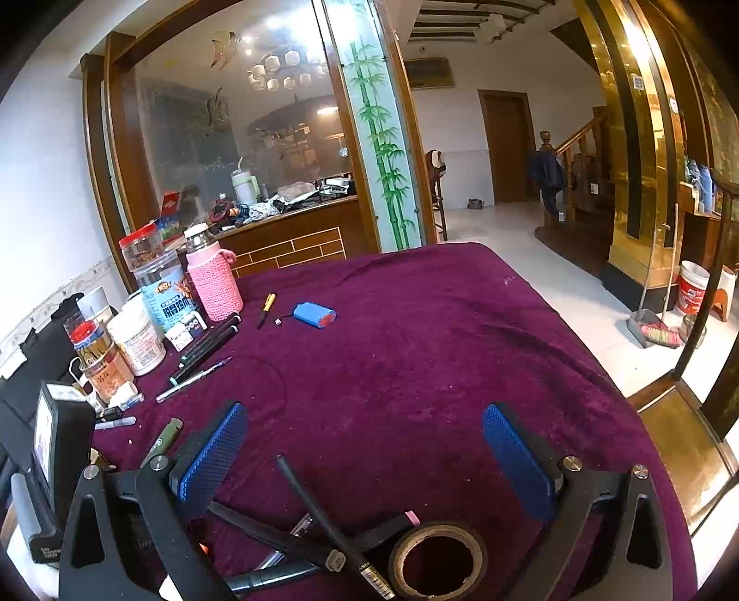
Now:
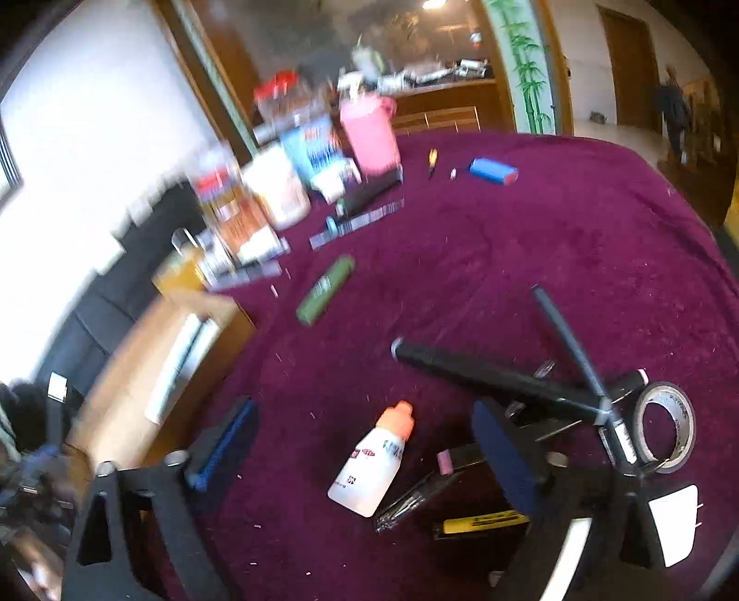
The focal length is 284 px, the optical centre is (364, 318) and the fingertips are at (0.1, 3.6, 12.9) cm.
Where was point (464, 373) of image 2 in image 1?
[242, 526]
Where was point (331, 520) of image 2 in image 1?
out of view
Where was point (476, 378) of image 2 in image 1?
[246, 530]
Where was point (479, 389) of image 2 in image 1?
[253, 539]
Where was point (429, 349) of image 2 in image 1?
[223, 503]
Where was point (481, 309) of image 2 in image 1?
[264, 467]
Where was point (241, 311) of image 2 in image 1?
[102, 459]
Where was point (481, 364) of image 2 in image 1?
[247, 520]
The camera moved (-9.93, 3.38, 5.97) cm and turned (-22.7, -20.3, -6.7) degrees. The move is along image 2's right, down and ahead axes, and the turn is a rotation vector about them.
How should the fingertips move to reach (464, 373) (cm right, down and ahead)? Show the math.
Same point in image 1: (242, 526)
Lens distortion: too large to triangulate
Estimated depth ~ 16.0 cm
Right of the camera ~ 6.0 cm
Down from the camera ~ 3.3 cm
From the fingertips = (right, down, depth) - fingertips = (6.0, 3.3, 16.0) - (0.1, 3.6, 12.9) = (5.9, -0.3, 3.1) cm
Between the fingers? no
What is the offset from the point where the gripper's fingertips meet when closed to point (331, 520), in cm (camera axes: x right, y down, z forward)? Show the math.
Same point in image 1: out of view, so can't triangulate
Estimated depth ~ 14.0 cm
Right of the camera ~ -2.0 cm
Down from the camera ~ 12.2 cm
From the fingertips = (right, down, depth) - fingertips = (-2.0, 12.2, 14.0) - (0.1, 3.6, 12.9) = (-2.1, 8.6, 1.1) cm
Between the fingers? no
